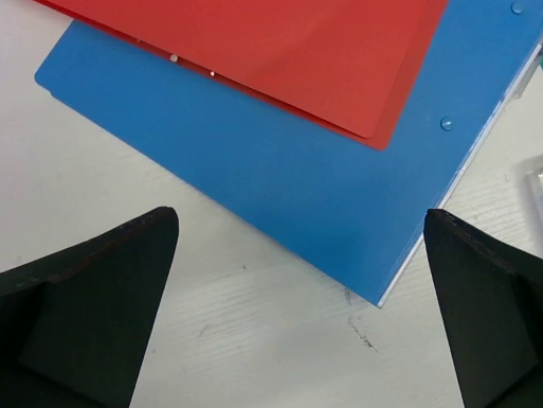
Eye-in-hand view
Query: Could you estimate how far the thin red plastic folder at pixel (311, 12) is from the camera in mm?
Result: 241 mm
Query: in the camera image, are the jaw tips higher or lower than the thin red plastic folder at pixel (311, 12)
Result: Lower
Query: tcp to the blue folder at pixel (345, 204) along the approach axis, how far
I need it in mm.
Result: 59 mm
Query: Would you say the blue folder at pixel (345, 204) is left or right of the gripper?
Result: Right
